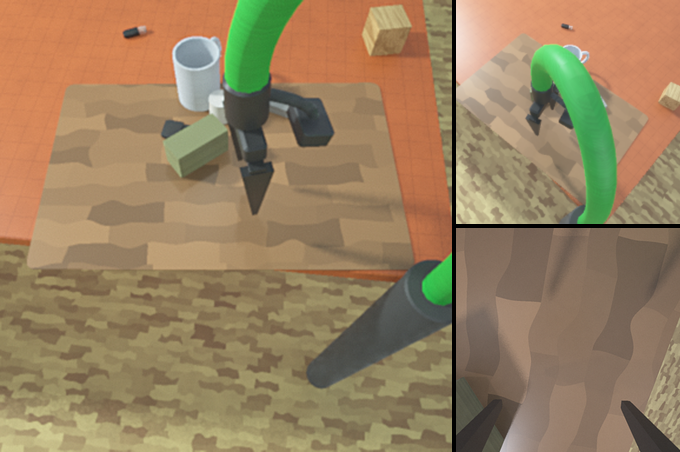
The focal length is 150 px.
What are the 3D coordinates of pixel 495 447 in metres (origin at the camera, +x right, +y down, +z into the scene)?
(-0.080, 0.118, 0.167)

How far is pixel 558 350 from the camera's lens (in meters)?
0.17

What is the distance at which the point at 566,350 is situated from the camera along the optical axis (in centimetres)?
16.5

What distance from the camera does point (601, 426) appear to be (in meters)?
0.19

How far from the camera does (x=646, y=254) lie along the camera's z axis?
5.88 inches

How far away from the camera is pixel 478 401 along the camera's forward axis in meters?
0.17

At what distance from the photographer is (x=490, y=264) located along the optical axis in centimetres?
14.3

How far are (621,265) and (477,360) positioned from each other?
17.5 cm

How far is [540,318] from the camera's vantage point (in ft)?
0.51

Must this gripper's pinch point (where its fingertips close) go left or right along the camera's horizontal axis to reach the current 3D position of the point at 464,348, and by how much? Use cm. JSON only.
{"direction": "left", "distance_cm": 10.5}

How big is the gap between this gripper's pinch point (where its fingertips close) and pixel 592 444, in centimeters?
11.9

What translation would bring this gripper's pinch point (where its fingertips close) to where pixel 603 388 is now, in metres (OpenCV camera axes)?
(0.045, 0.007, 0.062)

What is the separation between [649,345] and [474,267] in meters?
0.19

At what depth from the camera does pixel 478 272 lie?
0.471 ft

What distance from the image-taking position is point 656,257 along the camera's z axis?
0.15m

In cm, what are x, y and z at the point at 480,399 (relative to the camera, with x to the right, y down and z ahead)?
(-10.0, 6.8, 17.2)

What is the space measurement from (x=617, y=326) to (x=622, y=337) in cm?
1.4

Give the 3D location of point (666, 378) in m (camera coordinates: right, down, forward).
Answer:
(0.700, 0.276, 1.141)

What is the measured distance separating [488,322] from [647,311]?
0.16 m

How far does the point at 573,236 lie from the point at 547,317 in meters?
0.08

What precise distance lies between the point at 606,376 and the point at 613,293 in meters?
0.09

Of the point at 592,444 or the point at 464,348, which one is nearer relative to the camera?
the point at 464,348
